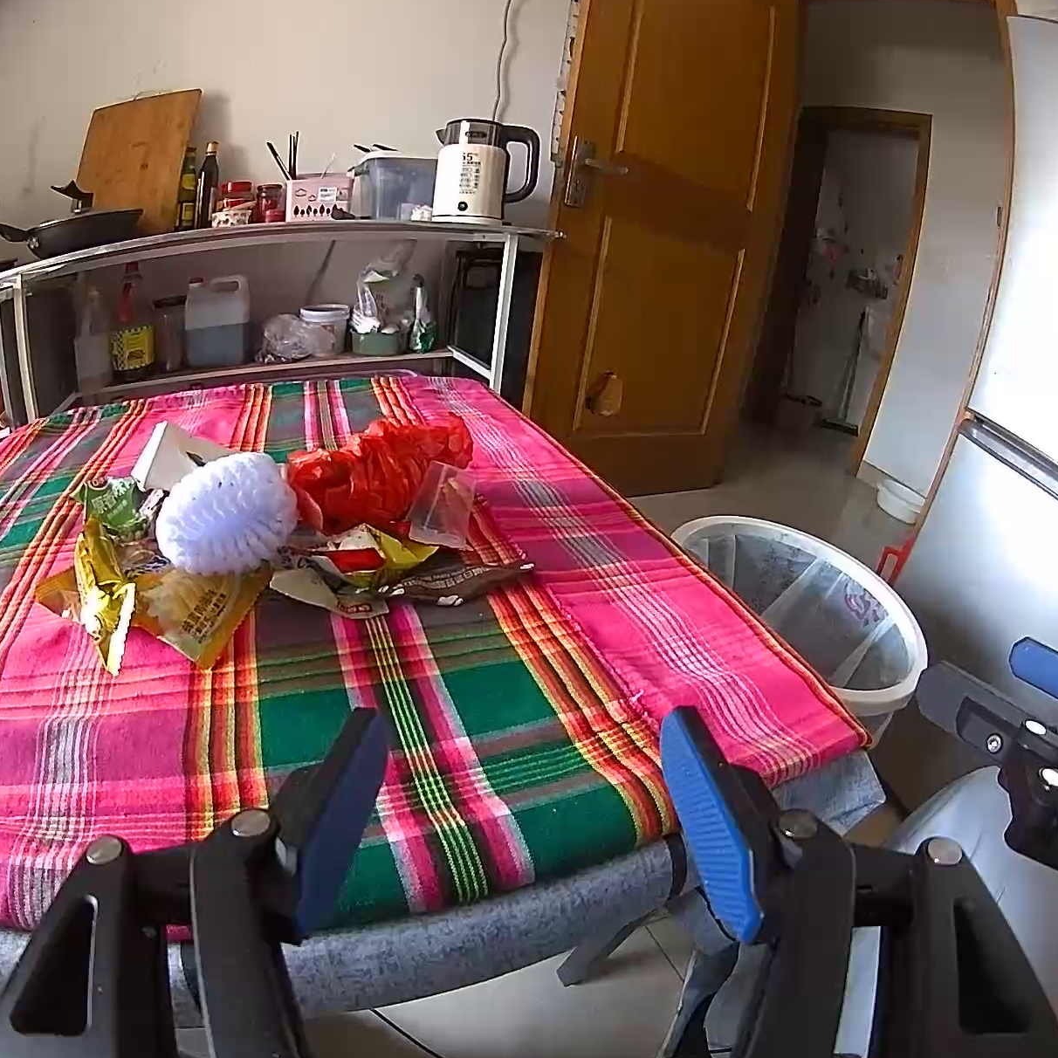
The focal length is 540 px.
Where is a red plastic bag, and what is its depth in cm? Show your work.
Location: (377, 470)
Endpoints: (365, 429), (403, 518)
Size in the image = √((403 − 365)² + (518 − 429)²) = 97 px
Physical size ≈ 4.9 cm
Distance from the camera = focal length × physical size / size in the image = 540 × 4.9 / 97 = 27.3 cm
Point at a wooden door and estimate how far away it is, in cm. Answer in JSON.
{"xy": [661, 239], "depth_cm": 113.8}
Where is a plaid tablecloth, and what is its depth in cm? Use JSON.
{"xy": [495, 693], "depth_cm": 21.2}
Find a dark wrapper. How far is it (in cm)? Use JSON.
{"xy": [443, 580], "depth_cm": 25.9}
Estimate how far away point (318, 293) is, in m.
1.19
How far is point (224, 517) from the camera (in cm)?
21.1
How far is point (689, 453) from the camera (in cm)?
160.9
